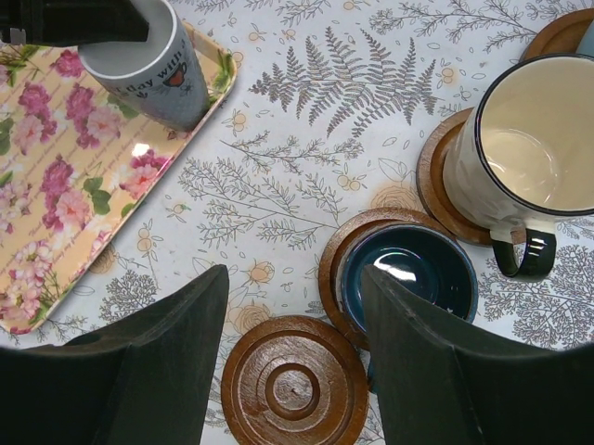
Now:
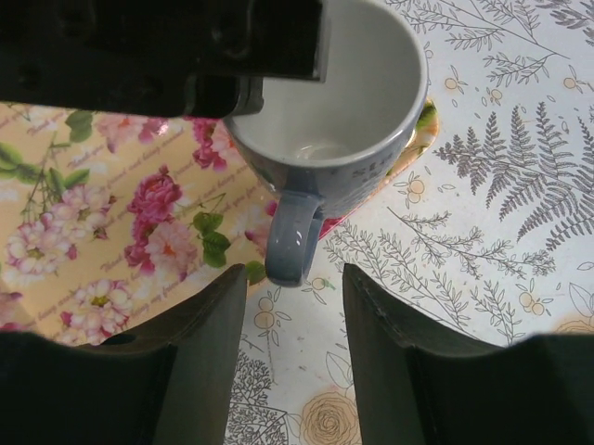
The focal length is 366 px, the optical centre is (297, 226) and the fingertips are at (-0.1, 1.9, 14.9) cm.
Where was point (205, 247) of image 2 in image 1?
[94, 202]
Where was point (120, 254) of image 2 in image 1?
[39, 221]
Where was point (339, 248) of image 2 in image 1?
[189, 180]
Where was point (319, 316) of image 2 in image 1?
[183, 232]
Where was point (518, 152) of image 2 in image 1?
[315, 70]
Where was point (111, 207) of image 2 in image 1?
[29, 191]
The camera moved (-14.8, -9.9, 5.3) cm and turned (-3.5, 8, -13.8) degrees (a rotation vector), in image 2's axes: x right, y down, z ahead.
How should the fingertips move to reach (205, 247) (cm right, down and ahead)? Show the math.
In image 1: (94, 202)
Lens distortion: small
Without the rotation = (94, 202) rotated by (3.5, -8, 13.8) degrees = (35, 117)
Disparity in x = 35 - 205 = -170 px
Pixels from centre = 35 - 297 = -262 px
Depth = (focal length * move right - pixels from centre * move ahead) / disparity = (366 * (-14.8) - (-262) * 5.3) / (-170) = (-5416.8 - (-1388.6)) / (-170) = -4028.2 / (-170) = 23.7 cm
Right of the camera = (x - centre x) * depth / focal length = (205 - 297) * 23.7 / 366 = -6.0 cm
Down from the camera = (y - centre y) * depth / focal length = (247 - 226) * 23.7 / 366 = 1.4 cm
From the fingertips = (right, down, depth) - fingertips = (-6.0, 1.4, 23.7) - (-0.1, 1.9, 14.9) = (-5.9, -0.5, 8.8) cm
Between the fingers? no
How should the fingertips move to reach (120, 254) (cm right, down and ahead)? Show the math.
In image 1: (39, 221)
Lens distortion: small
Without the rotation = (39, 221) rotated by (3.5, -8, 13.8) degrees = (-36, 121)
Disparity in x = -36 - 120 = -156 px
Pixels from centre = -36 - 297 = -333 px
Depth = (focal length * move right - pixels from centre * move ahead) / disparity = (366 * (-14.8) - (-333) * 5.3) / (-156) = (-5416.8 - (-1764.9)) / (-156) = -3651.9 / (-156) = 23.4 cm
Right of the camera = (x - centre x) * depth / focal length = (120 - 297) * 23.4 / 366 = -11.3 cm
Down from the camera = (y - centre y) * depth / focal length = (254 - 226) * 23.4 / 366 = 1.8 cm
From the fingertips = (right, down, depth) - fingertips = (-11.3, 1.8, 23.4) - (-0.1, 1.9, 14.9) = (-11.2, -0.1, 8.5) cm
Between the fingers? no
